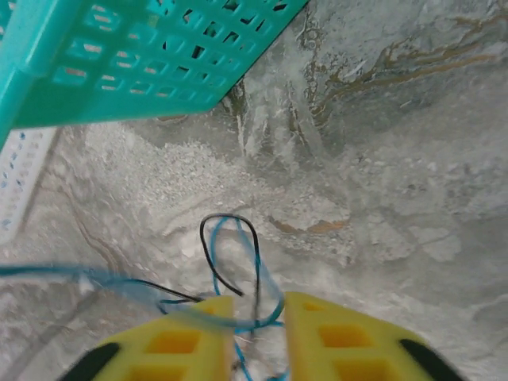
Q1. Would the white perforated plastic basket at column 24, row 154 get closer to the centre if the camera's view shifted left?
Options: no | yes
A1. yes

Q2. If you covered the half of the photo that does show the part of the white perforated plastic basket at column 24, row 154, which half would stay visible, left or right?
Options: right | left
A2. right

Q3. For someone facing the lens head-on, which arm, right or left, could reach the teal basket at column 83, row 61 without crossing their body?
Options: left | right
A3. right

